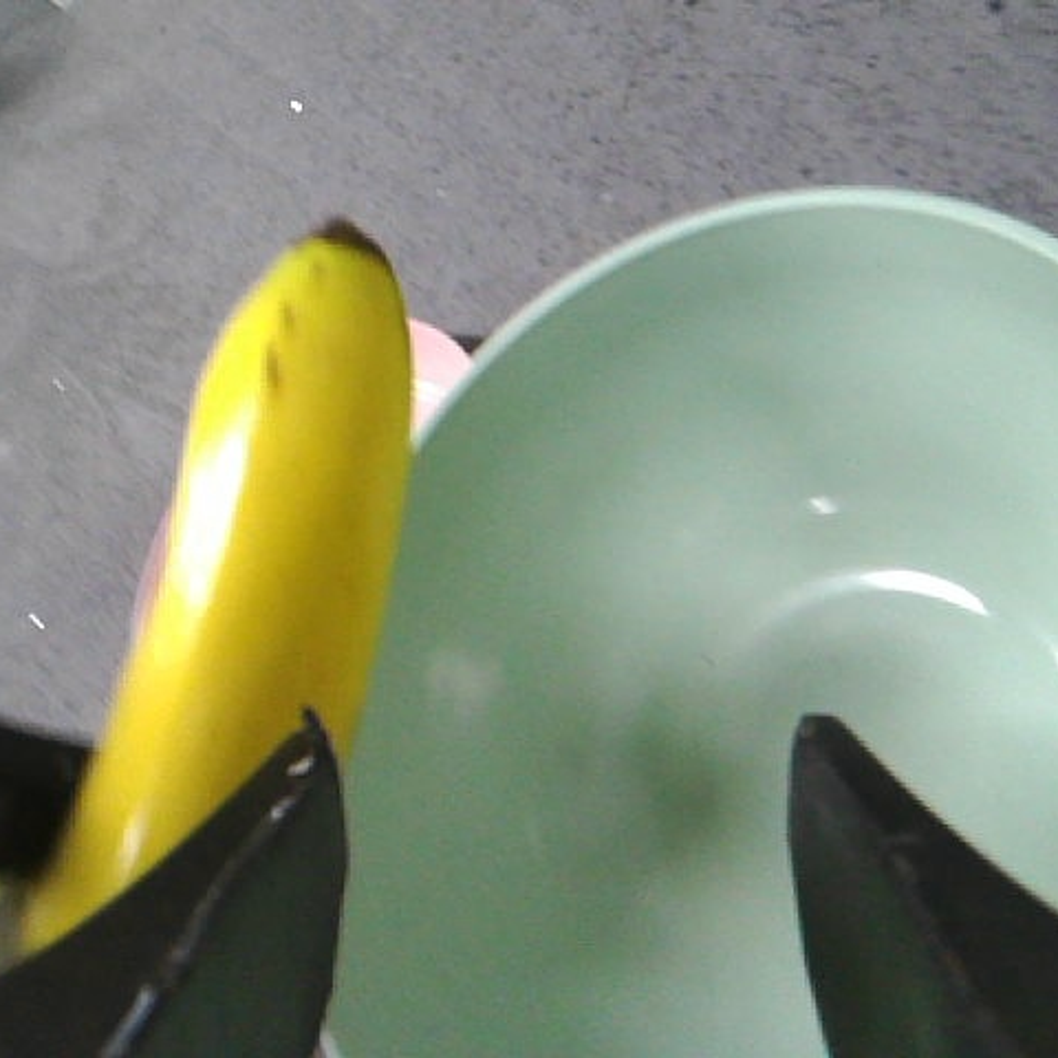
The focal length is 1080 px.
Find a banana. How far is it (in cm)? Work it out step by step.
Position in the image: (261, 629)
Endpoints: (164, 580), (372, 654)
Span in pixels = sqrt((372 - 164)**2 + (654 - 580)**2) = 221 px
Physical span ~ 3.6 cm
Depth = focal length * physical span / span in pixels = 1080 * 3.6 / 221 = 17.6 cm
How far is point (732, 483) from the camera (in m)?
0.274
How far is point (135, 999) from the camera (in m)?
0.071
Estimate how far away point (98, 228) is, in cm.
73.3
